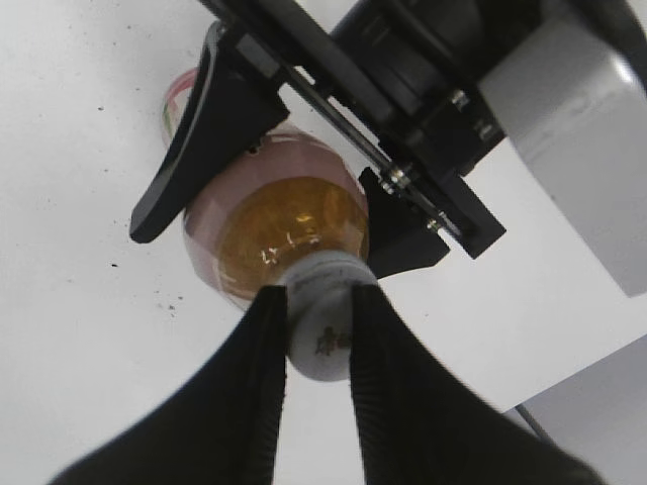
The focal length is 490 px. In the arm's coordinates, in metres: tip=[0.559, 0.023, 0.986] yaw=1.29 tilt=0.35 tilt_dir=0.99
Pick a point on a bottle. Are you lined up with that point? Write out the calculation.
Bottle: pixel (274, 216)
Going straight down, the gripper lands at: (321, 327)
Gap right in the picture: about -0.005 m
Gap up in the picture: about 0.019 m
Picture right, in the arm's axes = (cos(yaw), sin(yaw)) = (cos(1.29), sin(1.29)) = (0.277, 0.961)
Picture up, in the arm's axes = (-sin(yaw), cos(yaw)) = (-0.961, 0.277)
Move = gap right * picture right + gap up * picture up = -0.005 * (0.277, 0.961) + 0.019 * (-0.961, 0.277) = (-0.020, 0.000) m
Target = tip + move = (0.559, 0.023) + (-0.020, 0.000) = (0.539, 0.023) m
Length of the move = sqrt((-0.020)^2 + 0.000^2) = 0.02000 m
Lined up (within 0.02 m)? 0.02000 >= 0.02, so no
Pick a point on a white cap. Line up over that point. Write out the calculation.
White cap: pixel (321, 334)
Going straight down, the gripper lands at: (321, 327)
Gap right in the picture: about -0.003 m
Gap up in the picture: about 0.006 m
Picture right, in the arm's axes = (cos(yaw), sin(yaw)) = (cos(1.29), sin(1.29)) = (0.277, 0.961)
Picture up, in the arm's axes = (-sin(yaw), cos(yaw)) = (-0.961, 0.277)
Move = gap right * picture right + gap up * picture up = -0.003 * (0.277, 0.961) + 0.006 * (-0.961, 0.277) = (-0.007, -0.001) m
Target = tip + move = (0.559, 0.023) + (-0.007, -0.001) = (0.552, 0.022) m
Length of the move = sqrt((-0.007)^2 + (-0.001)^2) = 0.007 m
Lined up to begin with (within 0.02 m)? 0.007 < 0.02, so yes
